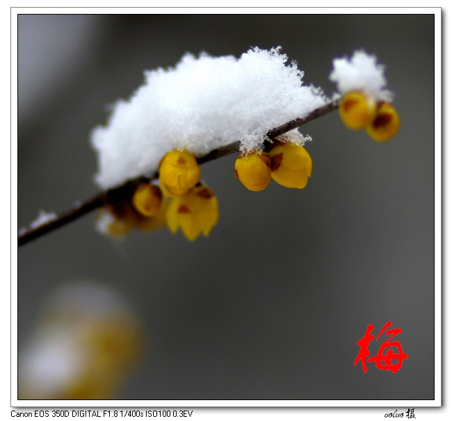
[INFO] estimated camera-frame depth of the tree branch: 0.163m.
